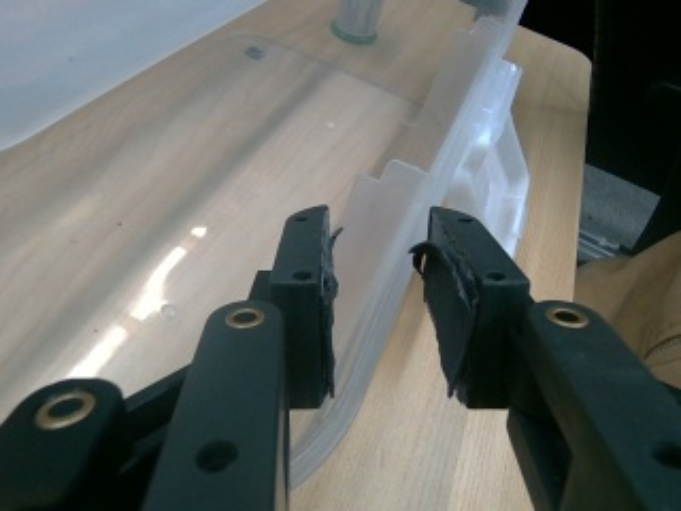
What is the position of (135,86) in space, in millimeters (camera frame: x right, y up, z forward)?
(-124, 102, 278)

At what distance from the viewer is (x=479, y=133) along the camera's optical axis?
0.133m

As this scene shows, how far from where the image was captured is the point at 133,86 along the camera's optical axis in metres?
0.278

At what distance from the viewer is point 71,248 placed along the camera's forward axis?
199 millimetres

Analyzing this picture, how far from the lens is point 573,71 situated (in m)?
0.438

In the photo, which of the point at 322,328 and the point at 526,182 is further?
the point at 526,182

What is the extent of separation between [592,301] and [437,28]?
0.948 feet

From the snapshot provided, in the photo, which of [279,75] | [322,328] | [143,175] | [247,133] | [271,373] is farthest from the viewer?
[279,75]

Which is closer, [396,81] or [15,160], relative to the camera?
[15,160]

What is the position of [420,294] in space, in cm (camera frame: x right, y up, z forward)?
(3.9, -1.9, 22.5)

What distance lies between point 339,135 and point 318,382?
227 millimetres

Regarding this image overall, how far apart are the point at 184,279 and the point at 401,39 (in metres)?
0.305

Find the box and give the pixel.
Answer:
(452, 103)

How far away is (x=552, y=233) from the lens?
0.279 m

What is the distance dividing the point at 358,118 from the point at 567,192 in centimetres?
15.0

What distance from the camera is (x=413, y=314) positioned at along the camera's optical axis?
8.60 inches

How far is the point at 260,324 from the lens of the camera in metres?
0.075

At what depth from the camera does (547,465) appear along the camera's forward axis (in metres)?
0.069
